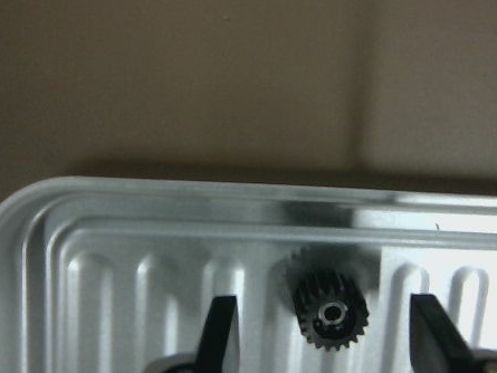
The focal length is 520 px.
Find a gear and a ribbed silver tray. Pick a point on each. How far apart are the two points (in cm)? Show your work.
Gear: pixel (331, 308), depth ≈ 16.0 cm
Ribbed silver tray: pixel (99, 273), depth ≈ 15.9 cm
Offset in the image plane ≈ 7.2 cm
Depth offset = 16.0 − 15.9 = 0.1 cm
Total distance = √(offset in the image plane² + depth offset²) = √(7.2² + 0.1²) = 7.2 cm
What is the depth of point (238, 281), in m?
0.164
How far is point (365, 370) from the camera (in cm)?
17.3
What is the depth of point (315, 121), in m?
0.160
